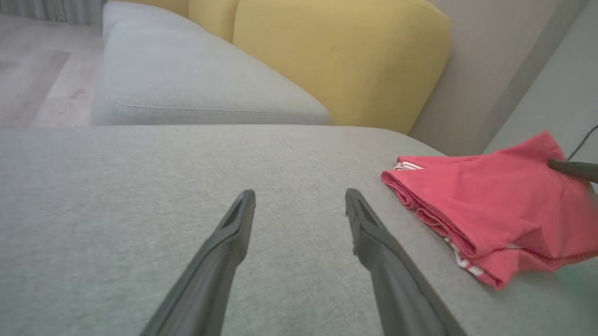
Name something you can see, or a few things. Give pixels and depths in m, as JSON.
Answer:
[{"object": "yellow padded backrest", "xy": [341, 56], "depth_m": 0.689}]

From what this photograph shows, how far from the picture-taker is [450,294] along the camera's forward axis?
0.553 feet

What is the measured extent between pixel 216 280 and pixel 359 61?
710 mm

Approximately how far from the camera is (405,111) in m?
0.739

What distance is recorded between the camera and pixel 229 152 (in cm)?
24.8

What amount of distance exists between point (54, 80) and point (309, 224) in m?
1.635

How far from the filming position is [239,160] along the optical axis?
23.6 cm

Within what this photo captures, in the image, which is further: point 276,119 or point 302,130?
point 276,119

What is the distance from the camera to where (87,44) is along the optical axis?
1715 mm

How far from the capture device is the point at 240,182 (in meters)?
0.204

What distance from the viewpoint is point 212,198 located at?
0.179m

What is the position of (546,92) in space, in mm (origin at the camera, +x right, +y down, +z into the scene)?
(828, -287, 718)

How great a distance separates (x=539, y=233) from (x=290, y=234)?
24.4cm

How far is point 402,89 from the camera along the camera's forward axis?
66.0cm

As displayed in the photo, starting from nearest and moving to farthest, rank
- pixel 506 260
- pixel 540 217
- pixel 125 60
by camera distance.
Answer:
pixel 506 260
pixel 540 217
pixel 125 60

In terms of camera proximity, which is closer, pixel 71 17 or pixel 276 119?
pixel 276 119

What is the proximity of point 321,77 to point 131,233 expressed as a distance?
75.1 cm

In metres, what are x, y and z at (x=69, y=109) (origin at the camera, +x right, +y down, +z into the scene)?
(-0.957, -0.286, 0.910)
